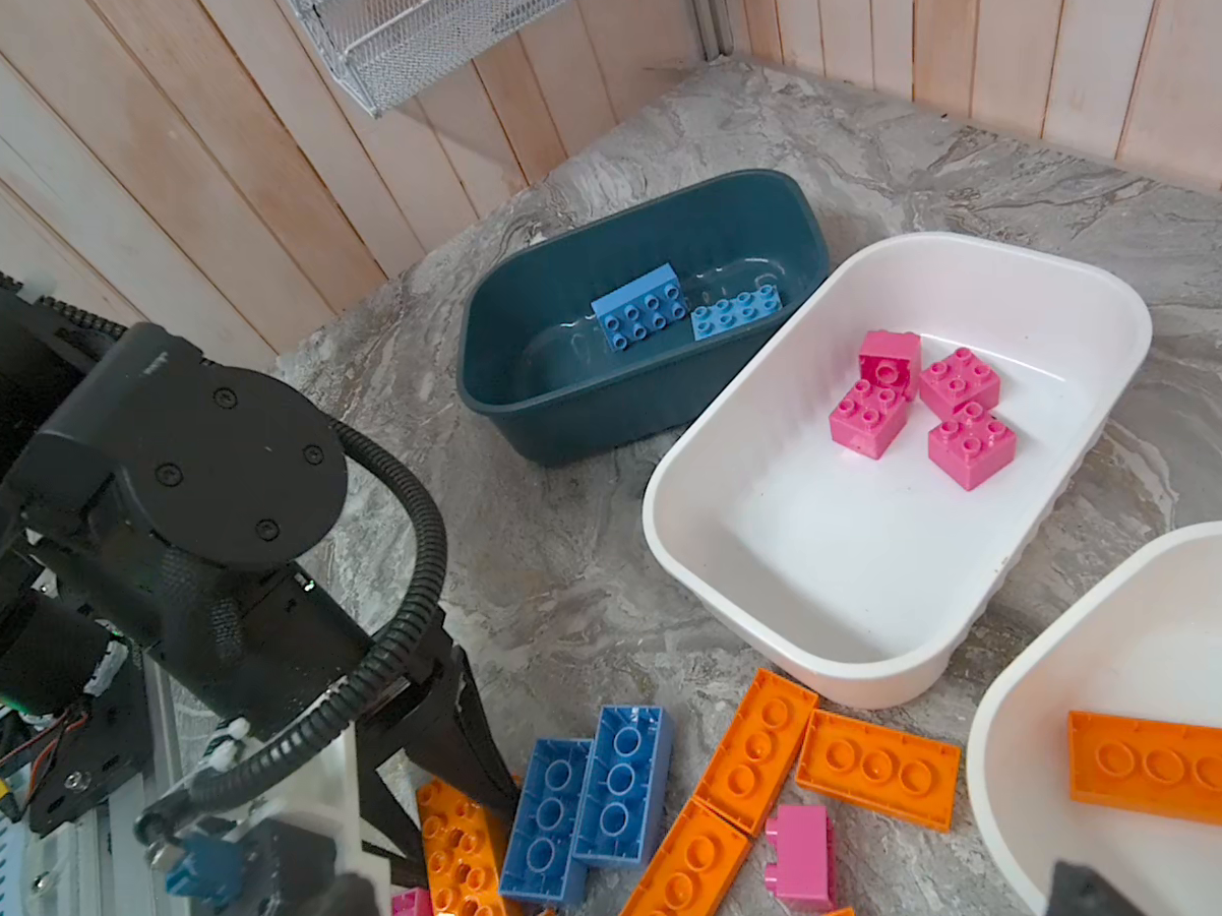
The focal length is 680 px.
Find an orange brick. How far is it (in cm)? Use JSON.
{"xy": [884, 771], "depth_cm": 29.1}
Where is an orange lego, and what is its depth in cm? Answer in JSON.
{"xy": [1149, 767], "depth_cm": 26.1}
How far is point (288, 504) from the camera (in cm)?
20.5
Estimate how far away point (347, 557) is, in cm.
46.9
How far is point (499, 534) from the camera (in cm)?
44.0
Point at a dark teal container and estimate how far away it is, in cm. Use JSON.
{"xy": [572, 398], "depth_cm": 40.3}
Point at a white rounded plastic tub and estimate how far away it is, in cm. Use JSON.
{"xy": [837, 550], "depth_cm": 36.5}
